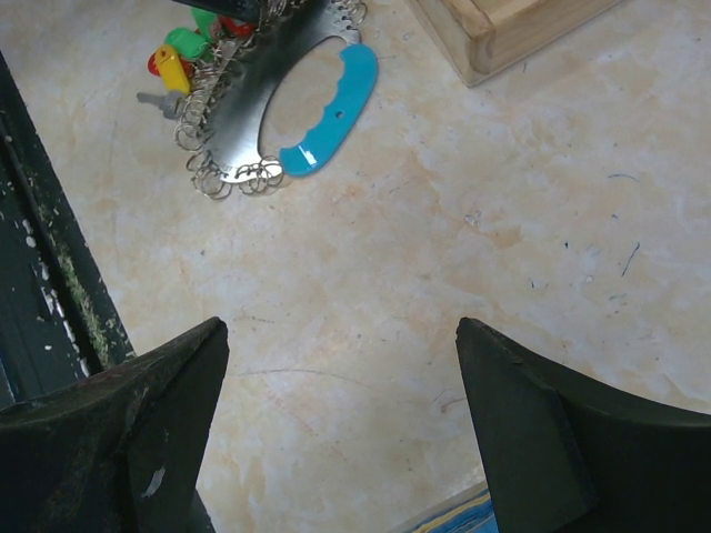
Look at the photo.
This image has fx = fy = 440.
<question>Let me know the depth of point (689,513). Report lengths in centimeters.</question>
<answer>5.4cm</answer>
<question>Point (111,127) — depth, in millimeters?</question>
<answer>375mm</answer>
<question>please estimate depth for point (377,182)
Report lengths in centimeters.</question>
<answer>31.7cm</answer>
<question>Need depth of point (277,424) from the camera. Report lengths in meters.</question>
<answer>0.301m</answer>
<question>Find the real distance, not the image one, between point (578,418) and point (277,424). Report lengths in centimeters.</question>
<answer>25.7cm</answer>
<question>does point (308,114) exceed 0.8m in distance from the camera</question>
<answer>no</answer>
